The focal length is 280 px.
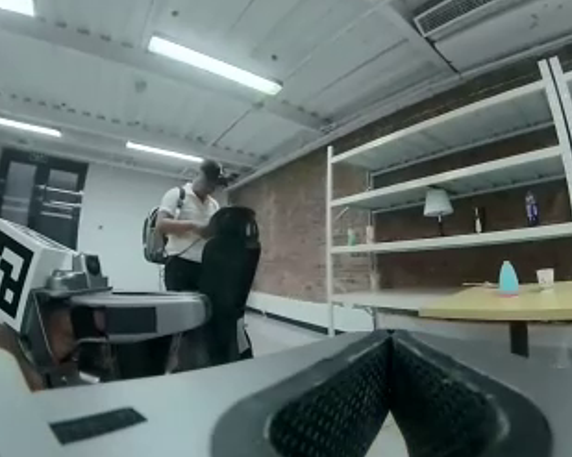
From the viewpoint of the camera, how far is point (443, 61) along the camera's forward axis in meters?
1.945

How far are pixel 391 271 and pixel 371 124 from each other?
1745 millimetres

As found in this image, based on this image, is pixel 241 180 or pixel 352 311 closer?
pixel 352 311

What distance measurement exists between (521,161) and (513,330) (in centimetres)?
91.5

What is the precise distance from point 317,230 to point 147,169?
12.768 ft

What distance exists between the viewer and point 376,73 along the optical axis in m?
2.568

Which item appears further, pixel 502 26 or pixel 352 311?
pixel 352 311

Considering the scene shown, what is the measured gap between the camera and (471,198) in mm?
1921

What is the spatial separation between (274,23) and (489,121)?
1950 millimetres

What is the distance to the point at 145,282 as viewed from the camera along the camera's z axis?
5435mm

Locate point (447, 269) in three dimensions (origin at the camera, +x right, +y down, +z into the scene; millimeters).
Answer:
(1328, 386, 2103)

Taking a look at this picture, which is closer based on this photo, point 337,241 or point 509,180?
point 509,180

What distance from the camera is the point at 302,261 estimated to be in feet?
12.868

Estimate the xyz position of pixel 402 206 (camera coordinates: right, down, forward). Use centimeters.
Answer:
(109.0, -20.0, 249.7)

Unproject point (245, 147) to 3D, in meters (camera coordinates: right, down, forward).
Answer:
(-0.740, -1.373, 4.897)

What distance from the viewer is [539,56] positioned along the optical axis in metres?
1.343

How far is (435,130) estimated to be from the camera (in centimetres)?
172.8

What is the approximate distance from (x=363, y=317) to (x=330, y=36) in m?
2.812

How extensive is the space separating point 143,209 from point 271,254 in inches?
108.97

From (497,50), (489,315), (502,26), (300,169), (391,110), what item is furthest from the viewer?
(300,169)

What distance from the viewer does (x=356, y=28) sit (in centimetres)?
202.0

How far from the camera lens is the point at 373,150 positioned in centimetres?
220.8

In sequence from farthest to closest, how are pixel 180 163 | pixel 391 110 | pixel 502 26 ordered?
pixel 180 163 > pixel 391 110 > pixel 502 26
